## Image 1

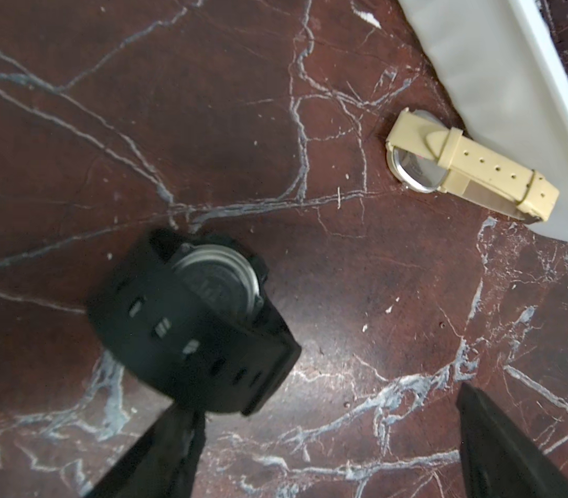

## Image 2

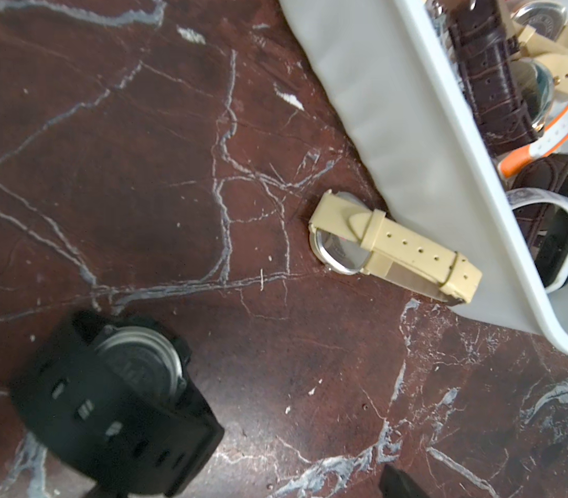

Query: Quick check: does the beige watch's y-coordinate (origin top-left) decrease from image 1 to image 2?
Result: No.
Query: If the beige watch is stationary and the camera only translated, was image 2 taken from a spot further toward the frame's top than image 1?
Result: Yes.
